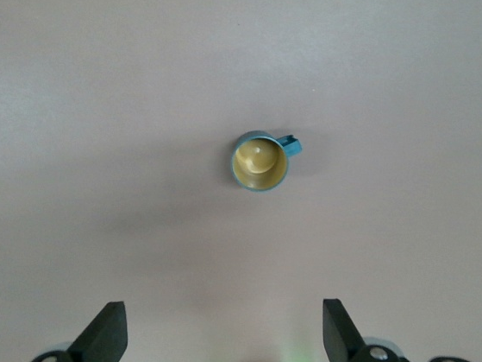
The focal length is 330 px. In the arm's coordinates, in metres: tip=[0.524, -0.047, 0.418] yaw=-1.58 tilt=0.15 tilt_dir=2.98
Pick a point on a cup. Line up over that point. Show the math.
Cup: at (260, 156)
Going straight down, the gripper lands at: (243, 156)
Gap right in the image ~ 0.029 m
Gap up in the image ~ -0.001 m
Image right, in the arm's axes = (cos(yaw), sin(yaw)) = (cos(-1.58), sin(-1.58)) = (-0.009, -1.000)
Image up, in the arm's axes = (-sin(yaw), cos(yaw)) = (1.000, -0.009)
Move = gap right * image right + gap up * image up = 0.029 * (-0.009, -1.000) + (-0.001) * (1.000, -0.009) = (-0.001, -0.029) m
New position = tip + move = (0.524, -0.047) + (-0.001, -0.029) = (0.523, -0.076) m
Distance to move = sqrt((-0.001)**2 + (-0.029)**2) = 0.029 m
Lined up before moving (within 0.02 m)? 0.029 >= 0.02, so no
